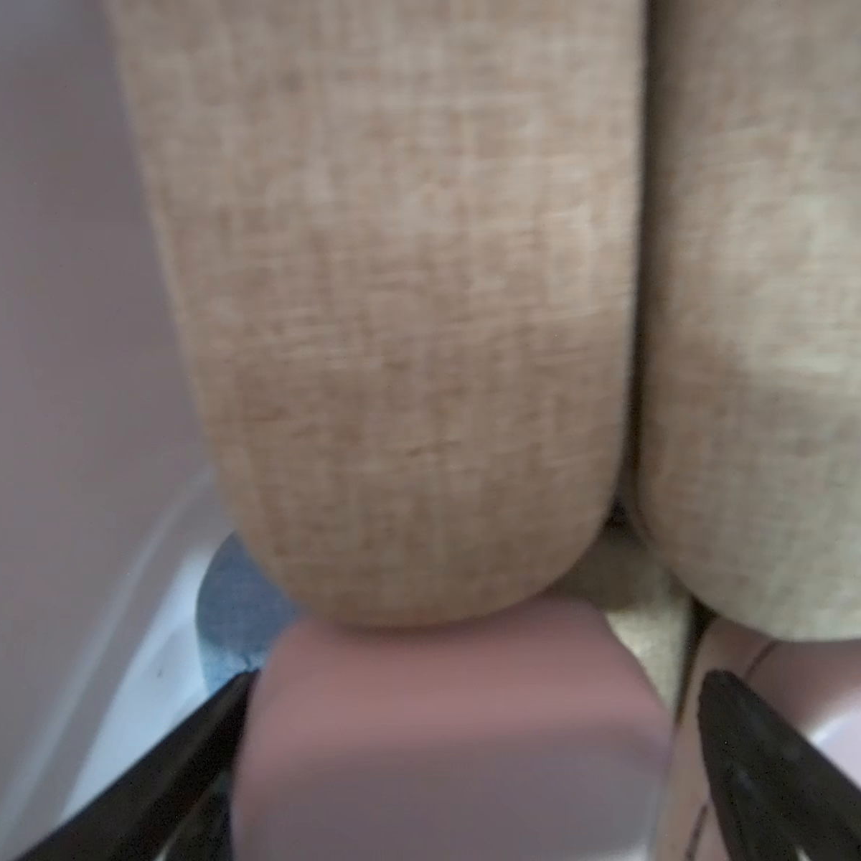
### Determine the left-right offset of the pink case at [440, 747] from the fingertips. (Unit: centimeters) Reply in plain English.
That's 0.5 cm to the left.

